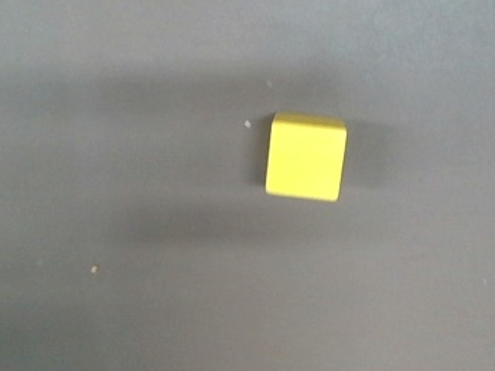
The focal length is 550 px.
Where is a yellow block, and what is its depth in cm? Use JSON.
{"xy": [304, 167], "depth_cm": 36.6}
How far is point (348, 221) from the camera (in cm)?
42.9
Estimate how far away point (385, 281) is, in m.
0.44
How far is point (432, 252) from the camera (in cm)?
43.4
